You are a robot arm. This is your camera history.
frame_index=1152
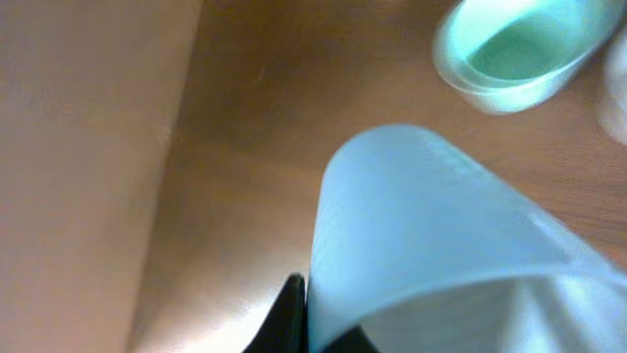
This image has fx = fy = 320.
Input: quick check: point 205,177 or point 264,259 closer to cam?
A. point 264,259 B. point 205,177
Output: A
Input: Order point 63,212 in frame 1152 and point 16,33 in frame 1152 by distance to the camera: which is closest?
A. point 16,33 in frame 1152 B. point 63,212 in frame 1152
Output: A
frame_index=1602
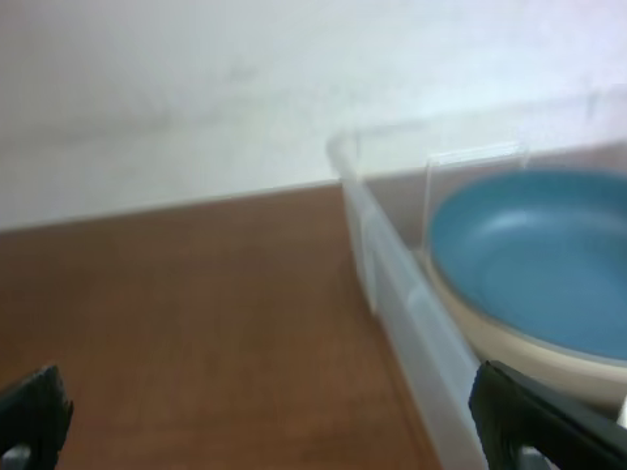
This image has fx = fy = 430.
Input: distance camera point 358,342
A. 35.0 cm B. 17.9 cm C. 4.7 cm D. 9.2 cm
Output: A
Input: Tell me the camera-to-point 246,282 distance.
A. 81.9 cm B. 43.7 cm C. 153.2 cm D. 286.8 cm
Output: B
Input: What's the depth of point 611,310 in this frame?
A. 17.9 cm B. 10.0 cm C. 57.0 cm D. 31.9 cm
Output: D
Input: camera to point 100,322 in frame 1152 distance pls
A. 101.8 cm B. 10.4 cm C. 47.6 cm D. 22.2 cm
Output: C
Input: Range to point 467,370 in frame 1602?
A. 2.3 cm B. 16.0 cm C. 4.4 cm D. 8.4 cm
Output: B
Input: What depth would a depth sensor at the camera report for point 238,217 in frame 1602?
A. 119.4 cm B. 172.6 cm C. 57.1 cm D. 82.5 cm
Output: C
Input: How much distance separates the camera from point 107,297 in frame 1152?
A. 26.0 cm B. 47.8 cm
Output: B
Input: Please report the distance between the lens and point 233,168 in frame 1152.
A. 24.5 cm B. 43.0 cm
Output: B
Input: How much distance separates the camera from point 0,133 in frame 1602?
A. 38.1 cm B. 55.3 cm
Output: B
